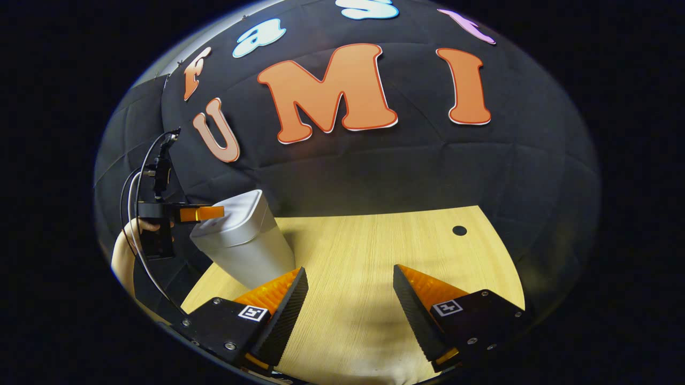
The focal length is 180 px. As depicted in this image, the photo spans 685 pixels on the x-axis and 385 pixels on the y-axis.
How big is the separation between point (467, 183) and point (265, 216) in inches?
25.14

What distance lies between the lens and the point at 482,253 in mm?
359

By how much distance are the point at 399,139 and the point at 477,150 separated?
0.266 metres

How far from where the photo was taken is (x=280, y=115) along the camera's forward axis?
44.3 centimetres

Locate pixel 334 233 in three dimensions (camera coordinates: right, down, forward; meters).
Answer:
(-0.034, 0.152, 0.616)

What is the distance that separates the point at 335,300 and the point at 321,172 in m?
0.442

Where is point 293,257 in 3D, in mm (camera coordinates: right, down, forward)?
(-165, 230, 527)

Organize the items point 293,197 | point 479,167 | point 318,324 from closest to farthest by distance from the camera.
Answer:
point 318,324, point 479,167, point 293,197

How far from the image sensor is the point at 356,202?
61.7 cm

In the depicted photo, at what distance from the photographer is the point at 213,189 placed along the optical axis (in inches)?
28.10

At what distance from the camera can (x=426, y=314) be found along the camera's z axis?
0.064 m

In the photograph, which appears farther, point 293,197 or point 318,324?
point 293,197

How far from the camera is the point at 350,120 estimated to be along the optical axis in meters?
0.430

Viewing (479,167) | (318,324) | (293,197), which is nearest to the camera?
(318,324)

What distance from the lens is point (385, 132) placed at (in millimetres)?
435

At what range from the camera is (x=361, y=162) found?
1.674 ft

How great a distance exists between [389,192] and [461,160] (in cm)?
27.4

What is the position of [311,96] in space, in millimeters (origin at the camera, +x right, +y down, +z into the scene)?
(-89, -313, 395)

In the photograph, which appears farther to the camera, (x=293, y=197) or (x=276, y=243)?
(x=293, y=197)

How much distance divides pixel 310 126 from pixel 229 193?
562mm

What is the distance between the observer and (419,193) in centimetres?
54.6

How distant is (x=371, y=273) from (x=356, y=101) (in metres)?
0.526
